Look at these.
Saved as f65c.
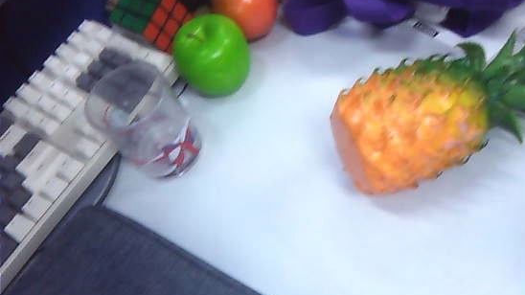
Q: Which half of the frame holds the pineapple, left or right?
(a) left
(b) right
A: (b)
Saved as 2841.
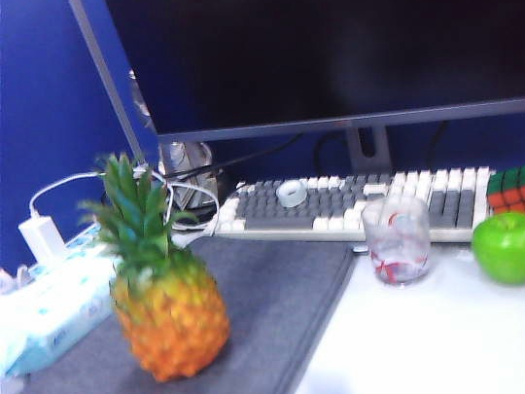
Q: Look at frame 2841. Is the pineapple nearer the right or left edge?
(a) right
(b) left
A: (b)
